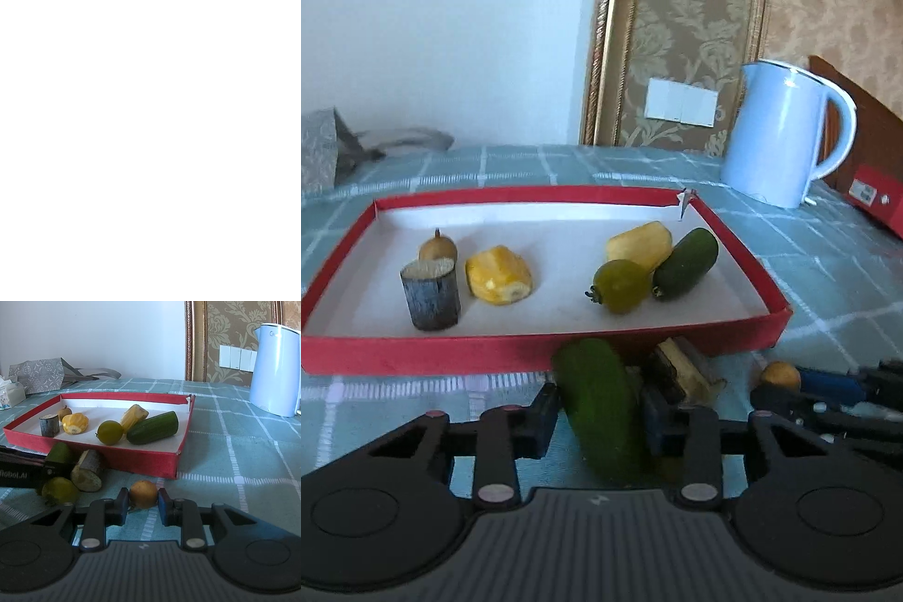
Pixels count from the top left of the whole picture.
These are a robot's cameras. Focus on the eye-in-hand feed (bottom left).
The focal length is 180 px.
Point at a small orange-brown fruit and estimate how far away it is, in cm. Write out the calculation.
Location: (144, 494)
Endpoints: (143, 480), (143, 509)
Size in the image = 509 - 480 = 29 px
Real size ≈ 2.4 cm
Distance from the camera = focal length × real size / size in the image = 180 × 2.4 / 29 = 14.9 cm
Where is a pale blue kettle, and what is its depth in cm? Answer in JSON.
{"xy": [280, 373], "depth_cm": 30.8}
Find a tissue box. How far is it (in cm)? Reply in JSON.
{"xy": [6, 397], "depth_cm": 44.9}
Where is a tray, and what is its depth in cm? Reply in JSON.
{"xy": [144, 466], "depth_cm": 19.1}
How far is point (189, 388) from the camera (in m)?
0.49
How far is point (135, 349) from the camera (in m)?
0.71
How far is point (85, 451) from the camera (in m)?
0.20
